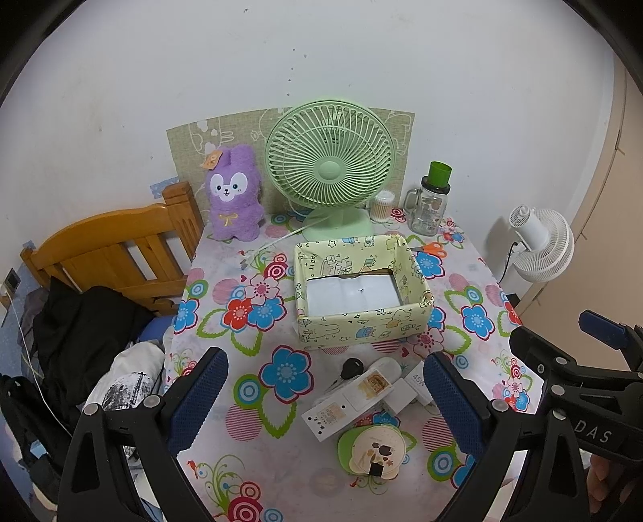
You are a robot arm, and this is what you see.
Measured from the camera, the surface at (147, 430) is 0.050 meters away.
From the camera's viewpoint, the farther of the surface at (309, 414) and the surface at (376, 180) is the surface at (376, 180).
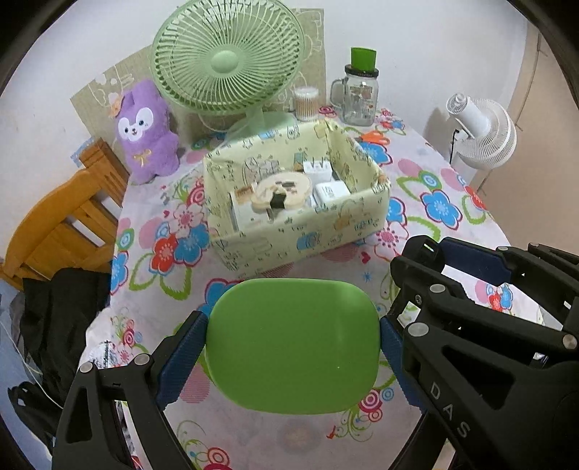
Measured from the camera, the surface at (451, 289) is 0.076 meters away.
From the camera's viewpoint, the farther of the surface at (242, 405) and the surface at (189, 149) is the surface at (189, 149).
